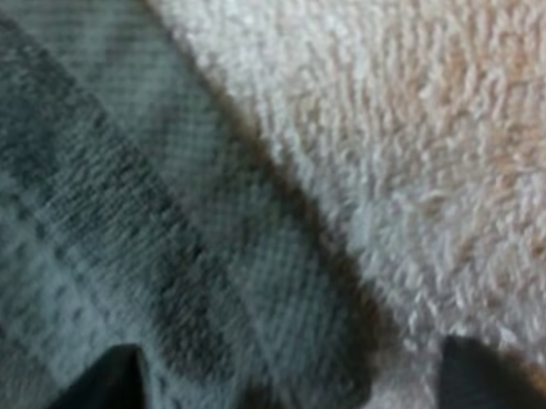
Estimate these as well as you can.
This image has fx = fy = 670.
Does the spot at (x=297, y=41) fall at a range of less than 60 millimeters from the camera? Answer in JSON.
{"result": false}
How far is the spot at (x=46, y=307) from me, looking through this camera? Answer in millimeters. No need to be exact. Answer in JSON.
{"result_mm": 137}
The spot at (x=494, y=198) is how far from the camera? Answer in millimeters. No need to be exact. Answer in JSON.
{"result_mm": 116}
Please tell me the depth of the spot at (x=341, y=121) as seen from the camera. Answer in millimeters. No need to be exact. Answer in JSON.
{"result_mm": 122}
